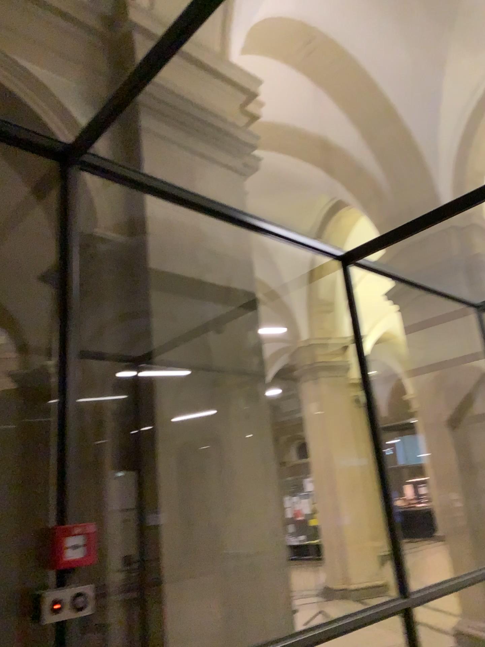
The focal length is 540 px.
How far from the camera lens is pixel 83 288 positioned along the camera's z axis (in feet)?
10.5

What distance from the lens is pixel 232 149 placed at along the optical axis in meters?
2.51

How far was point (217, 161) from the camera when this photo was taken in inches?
101

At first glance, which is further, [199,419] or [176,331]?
[176,331]

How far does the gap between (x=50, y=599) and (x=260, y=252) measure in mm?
2299

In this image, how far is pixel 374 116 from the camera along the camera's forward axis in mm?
2373

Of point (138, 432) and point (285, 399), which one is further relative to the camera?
point (285, 399)

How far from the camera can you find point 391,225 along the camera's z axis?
3359mm

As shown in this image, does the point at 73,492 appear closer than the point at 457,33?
No

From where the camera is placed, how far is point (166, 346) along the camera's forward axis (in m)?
2.97

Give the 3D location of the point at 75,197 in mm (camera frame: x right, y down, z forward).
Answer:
(-998, -720, 3242)

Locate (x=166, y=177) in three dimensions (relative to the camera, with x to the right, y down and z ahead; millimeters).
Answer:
(-363, -679, 2615)

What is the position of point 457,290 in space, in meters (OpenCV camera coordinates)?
(1.71, -0.21, 4.27)

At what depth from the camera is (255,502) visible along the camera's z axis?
2910 millimetres

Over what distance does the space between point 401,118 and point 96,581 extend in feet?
7.90

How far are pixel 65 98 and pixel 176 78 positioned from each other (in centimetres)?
45

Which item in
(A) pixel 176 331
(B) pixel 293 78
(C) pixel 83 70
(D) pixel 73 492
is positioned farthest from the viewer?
(A) pixel 176 331

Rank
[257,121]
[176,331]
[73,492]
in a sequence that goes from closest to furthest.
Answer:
[257,121]
[73,492]
[176,331]

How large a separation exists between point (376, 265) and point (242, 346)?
1214mm

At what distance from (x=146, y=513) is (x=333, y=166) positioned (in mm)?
1944

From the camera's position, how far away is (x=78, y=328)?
9.88 feet

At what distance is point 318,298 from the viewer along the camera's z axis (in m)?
3.51

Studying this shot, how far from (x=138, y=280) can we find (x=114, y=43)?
53.0 inches
